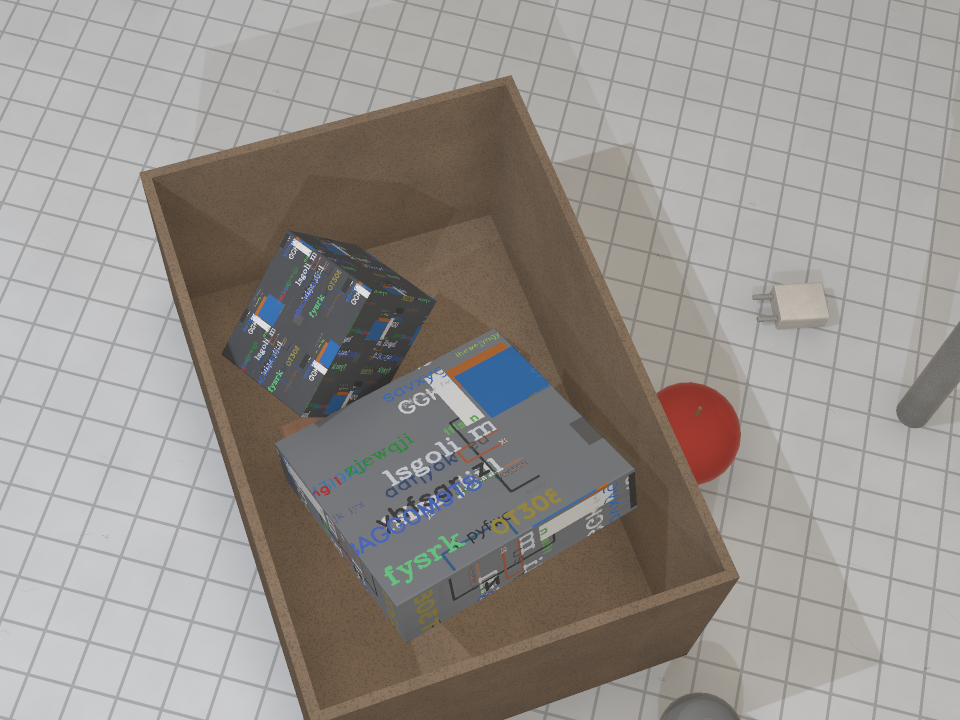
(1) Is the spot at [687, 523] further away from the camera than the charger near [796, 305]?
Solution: no
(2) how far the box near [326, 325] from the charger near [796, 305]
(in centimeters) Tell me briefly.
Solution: 39.5 cm
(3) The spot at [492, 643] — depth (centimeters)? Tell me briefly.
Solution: 100.5 cm, roughly.
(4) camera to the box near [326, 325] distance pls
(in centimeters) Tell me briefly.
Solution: Looks like 91.3 cm.
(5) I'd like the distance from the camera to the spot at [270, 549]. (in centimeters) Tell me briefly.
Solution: The spot at [270, 549] sits about 102.5 cm away.
